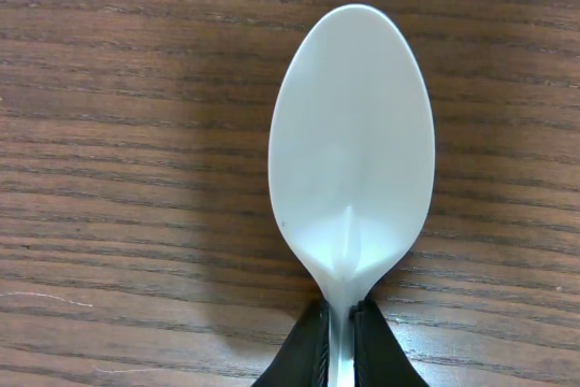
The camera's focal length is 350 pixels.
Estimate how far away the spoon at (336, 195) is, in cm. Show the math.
Physical span ≈ 4.0 cm
Edge pixels: (271, 195), (431, 195)
Span in pixels = 431 - 271 = 160 px
Depth = focal length · physical span / span in pixels = 350 · 4.0 / 160 = 8.8 cm
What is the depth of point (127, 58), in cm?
8.8
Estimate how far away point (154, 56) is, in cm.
8.7
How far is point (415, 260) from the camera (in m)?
0.096
